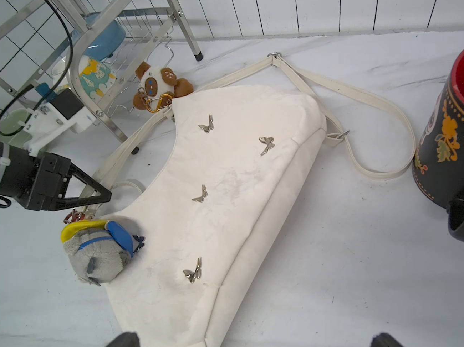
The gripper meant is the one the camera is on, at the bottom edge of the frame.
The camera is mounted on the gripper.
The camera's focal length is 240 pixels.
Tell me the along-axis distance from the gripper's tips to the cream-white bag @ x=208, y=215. 183 millimeters.
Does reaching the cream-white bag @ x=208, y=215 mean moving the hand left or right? Left.
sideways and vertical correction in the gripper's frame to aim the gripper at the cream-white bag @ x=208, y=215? 57 millimeters left, 43 millimeters down.
